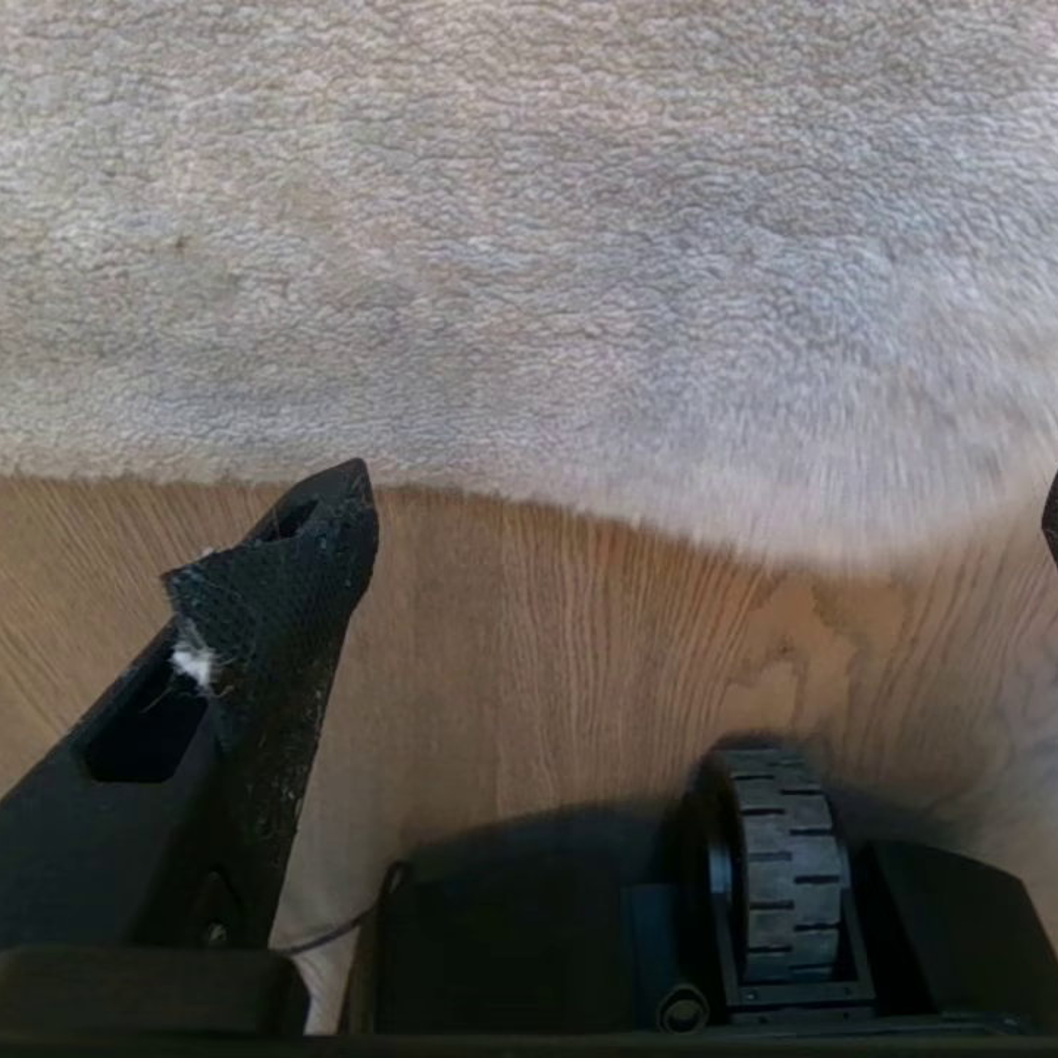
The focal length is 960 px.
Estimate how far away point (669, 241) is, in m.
0.342
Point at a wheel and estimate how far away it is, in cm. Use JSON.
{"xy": [779, 854], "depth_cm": 52.7}
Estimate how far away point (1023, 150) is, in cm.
32.9
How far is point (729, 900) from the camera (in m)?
0.548
